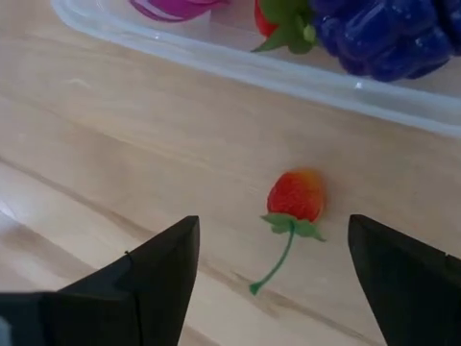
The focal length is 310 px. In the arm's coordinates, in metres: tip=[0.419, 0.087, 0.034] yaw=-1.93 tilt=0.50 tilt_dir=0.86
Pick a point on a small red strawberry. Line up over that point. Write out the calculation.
Small red strawberry: at (297, 195)
Going straight down, the gripper lands at: (290, 213)
Gap right in the image ~ 0.002 m
Gap up in the image ~ 0.007 m
Image right, in the arm's axes = (cos(yaw), sin(yaw)) = (cos(-1.93), sin(-1.93)) = (-0.352, -0.936)
Image up, in the arm's axes = (-sin(yaw), cos(yaw)) = (0.936, -0.352)
Move = gap right * image right + gap up * image up = 0.002 * (-0.352, -0.936) + 0.007 * (0.936, -0.352) = (0.006, -0.004) m
Target = tip + move = (0.419, 0.087) + (0.006, -0.004) = (0.425, 0.083) m
Distance to move = sqrt(0.006**2 + (-0.004)**2) = 0.007 m
Lined up already (within 0.02 m)? 0.007 < 0.02, so yes
